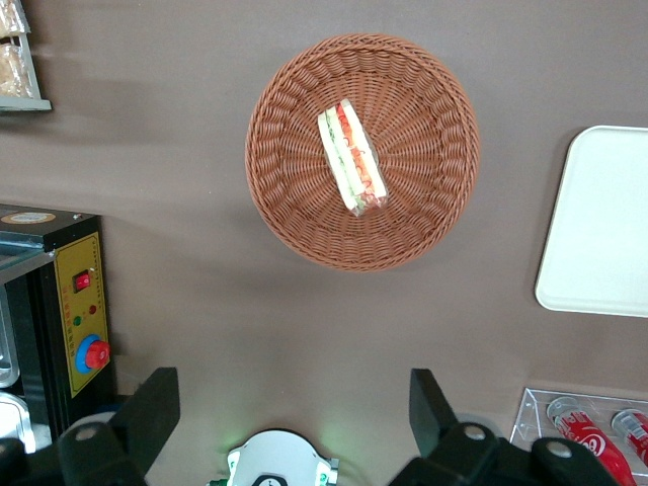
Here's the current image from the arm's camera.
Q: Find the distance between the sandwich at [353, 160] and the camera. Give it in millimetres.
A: 453 millimetres
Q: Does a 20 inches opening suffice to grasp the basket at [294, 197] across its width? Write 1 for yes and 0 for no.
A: 1
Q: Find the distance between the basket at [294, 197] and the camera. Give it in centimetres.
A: 55.8 centimetres
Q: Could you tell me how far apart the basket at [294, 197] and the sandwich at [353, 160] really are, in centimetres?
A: 13.3 centimetres
